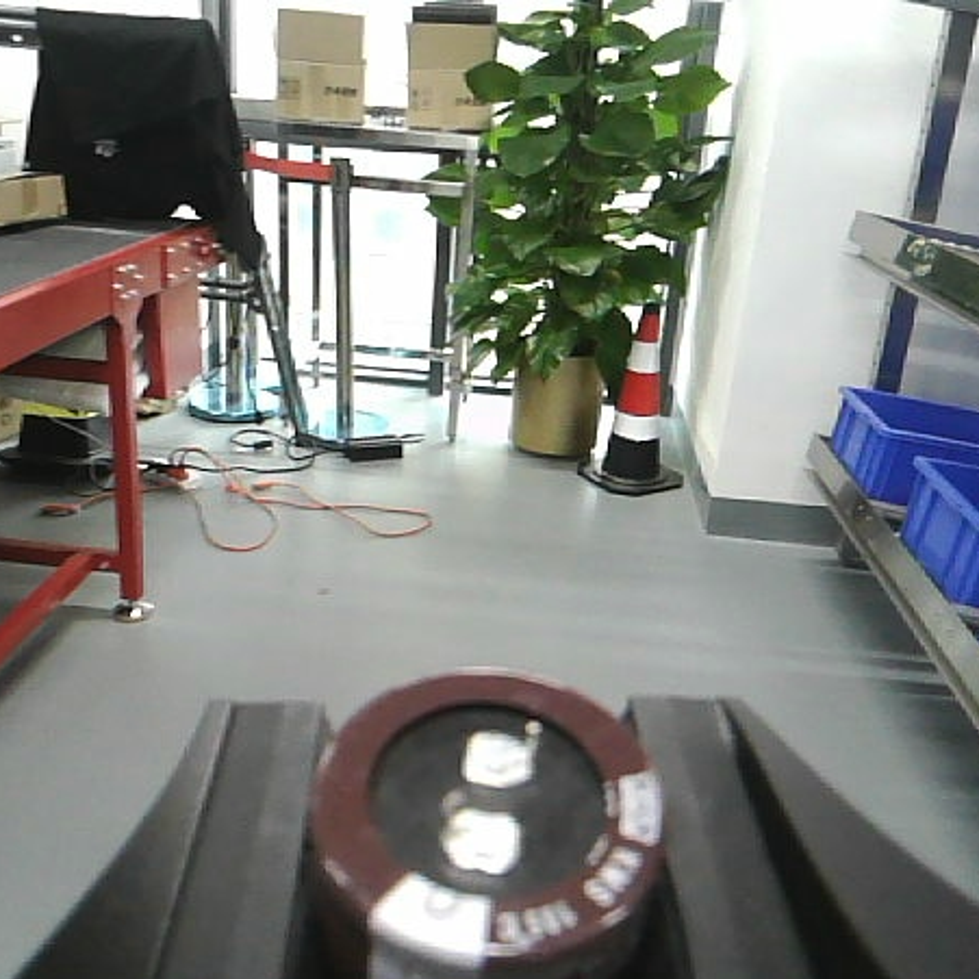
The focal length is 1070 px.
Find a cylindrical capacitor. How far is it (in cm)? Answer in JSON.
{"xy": [485, 823], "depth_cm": 8.7}
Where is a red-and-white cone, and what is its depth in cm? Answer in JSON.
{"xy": [630, 472], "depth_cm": 304.5}
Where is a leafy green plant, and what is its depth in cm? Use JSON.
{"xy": [591, 183], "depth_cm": 293.2}
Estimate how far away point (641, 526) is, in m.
2.827
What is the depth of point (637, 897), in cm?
8.3
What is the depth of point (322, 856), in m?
0.084
